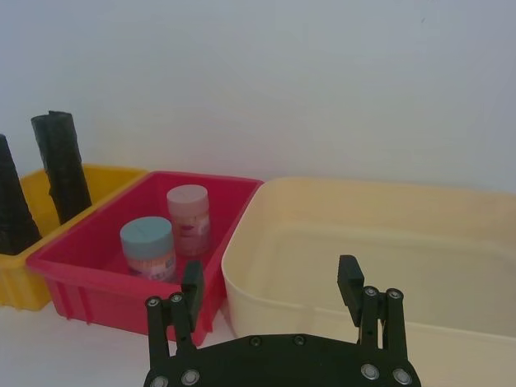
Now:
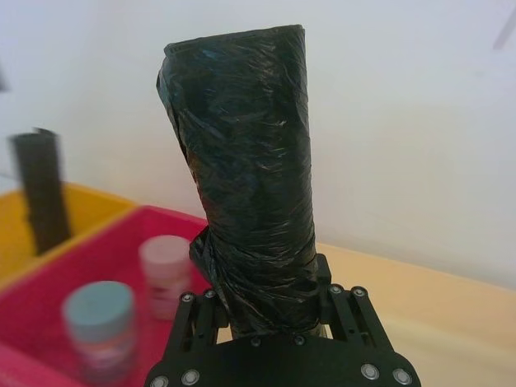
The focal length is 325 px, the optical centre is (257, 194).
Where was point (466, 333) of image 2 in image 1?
[412, 229]
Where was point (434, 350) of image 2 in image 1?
[389, 245]
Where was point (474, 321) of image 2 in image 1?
[416, 218]
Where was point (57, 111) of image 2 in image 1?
[13, 100]
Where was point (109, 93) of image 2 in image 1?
[67, 74]
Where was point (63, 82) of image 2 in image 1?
[16, 70]
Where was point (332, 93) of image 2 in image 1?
[278, 46]
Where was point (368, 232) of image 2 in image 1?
[324, 166]
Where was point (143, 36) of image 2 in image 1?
[95, 14]
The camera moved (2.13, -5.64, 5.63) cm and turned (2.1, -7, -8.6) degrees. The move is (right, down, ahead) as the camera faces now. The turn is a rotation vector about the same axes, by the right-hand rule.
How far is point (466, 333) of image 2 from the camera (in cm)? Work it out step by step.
Same point in image 1: (412, 229)
Lens distortion: small
With the camera's turn undone = (412, 229) rotated by (-2.1, 7, 8.6) degrees = (456, 272)
Parallax in y = 272 - 333 = -61 px
Pixels from centre = 272 - 194 = 78 px
Depth = (focal length * move down - pixels from centre * move ahead) / parallax = (325 * (-5.64) - 78 * 5.63) / (-61) = (-1833 - 439.14) / (-61) = -2272.14 / (-61) = 37.2 cm
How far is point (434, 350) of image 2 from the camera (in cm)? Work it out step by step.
Same point in image 1: (389, 245)
Lens distortion: small
With the camera's turn undone = (389, 245) rotated by (-2.1, 7, 8.6) degrees = (428, 284)
Parallax in y = 284 - 350 = -66 px
Pixels from centre = 284 - 194 = 90 px
Depth = (focal length * move down - pixels from centre * move ahead) / parallax = (325 * (-5.64) - 90 * 5.63) / (-66) = (-1833 - 506.7) / (-66) = -2339.7 / (-66) = 35.4 cm
